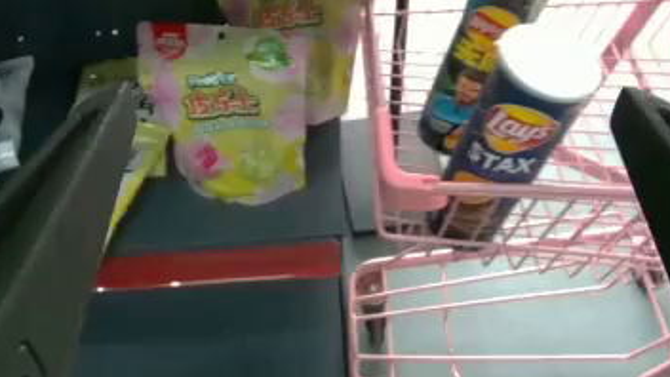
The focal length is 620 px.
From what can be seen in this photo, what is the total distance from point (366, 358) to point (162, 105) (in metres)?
0.565

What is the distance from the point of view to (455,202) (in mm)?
485

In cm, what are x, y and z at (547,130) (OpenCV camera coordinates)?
(14.5, -4.0, 43.1)

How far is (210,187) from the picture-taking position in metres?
0.693

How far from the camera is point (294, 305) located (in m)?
1.058

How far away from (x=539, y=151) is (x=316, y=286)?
0.675 metres

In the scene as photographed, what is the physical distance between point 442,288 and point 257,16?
2.299 ft

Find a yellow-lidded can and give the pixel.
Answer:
(490, 42)

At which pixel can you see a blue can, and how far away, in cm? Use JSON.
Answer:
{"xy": [520, 119], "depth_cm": 42.7}

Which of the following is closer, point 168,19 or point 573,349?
point 168,19

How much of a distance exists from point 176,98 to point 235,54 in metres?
0.079

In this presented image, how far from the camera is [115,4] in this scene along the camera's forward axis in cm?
76.1

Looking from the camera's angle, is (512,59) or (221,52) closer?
(512,59)

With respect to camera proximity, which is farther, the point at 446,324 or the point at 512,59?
the point at 446,324

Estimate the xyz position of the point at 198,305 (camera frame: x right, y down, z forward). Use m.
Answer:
(-0.229, 0.193, 1.063)

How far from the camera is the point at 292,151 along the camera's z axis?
66.6cm

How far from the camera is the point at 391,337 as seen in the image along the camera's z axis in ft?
3.721

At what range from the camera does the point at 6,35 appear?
0.784m

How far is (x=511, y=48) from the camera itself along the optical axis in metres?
0.417
